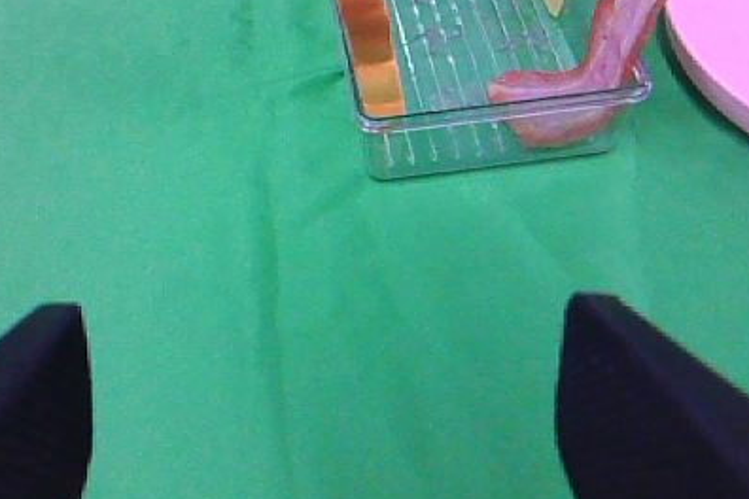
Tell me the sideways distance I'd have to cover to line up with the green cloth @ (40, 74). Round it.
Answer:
About 14 cm left.
